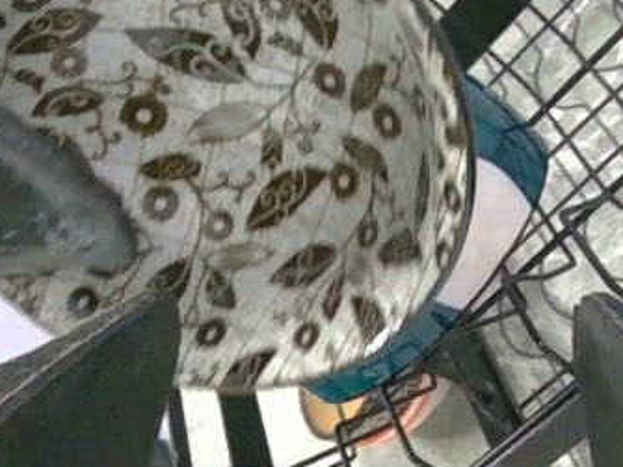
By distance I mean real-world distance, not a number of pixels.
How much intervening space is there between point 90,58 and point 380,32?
0.07 meters

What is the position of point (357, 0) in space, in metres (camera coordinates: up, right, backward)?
(0.049, 0.010, -0.169)

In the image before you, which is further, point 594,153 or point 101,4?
point 594,153

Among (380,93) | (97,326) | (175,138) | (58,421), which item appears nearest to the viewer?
(58,421)

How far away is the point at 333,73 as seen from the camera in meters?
0.19

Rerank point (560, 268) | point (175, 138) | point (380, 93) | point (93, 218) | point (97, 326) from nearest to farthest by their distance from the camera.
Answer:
point (97, 326)
point (93, 218)
point (380, 93)
point (175, 138)
point (560, 268)

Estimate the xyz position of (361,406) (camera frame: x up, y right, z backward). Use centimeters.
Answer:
(-10.0, 3.0, -47.4)

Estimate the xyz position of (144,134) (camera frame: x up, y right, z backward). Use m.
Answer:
(0.025, -0.041, -0.206)

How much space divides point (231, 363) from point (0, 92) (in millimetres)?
80

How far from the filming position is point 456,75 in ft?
0.45

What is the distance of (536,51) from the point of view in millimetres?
581

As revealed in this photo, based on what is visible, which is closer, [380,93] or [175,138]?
[380,93]

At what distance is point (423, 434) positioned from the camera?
0.54m

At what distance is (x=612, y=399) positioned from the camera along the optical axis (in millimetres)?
116

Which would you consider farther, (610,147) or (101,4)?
(610,147)

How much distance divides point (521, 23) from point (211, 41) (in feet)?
1.53

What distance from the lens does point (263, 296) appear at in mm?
200

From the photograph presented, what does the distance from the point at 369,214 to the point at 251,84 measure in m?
0.04

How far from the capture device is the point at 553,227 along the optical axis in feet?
1.66

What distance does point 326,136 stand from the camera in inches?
7.74

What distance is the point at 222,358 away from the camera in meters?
0.20

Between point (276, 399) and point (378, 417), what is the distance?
0.692 feet

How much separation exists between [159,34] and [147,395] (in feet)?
0.31
